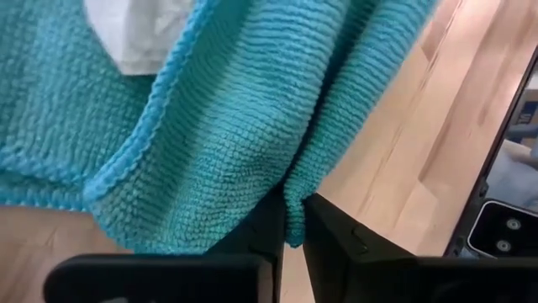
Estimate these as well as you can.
Which way, left or right, should you tell someone standing behind the camera and facing the same way to turn so the white tag at [137, 25] is straight ahead?
=> left
If the white tag at [137, 25] were dragged vertically to the bottom of the photo, would the bottom-right quarter contain it?
=> no
Suppose a robot must pull the teal towel at [160, 151], not push it, so it lines up with the image centre. Which side of the teal towel at [160, 151] should the gripper hold, right or left?
=> right
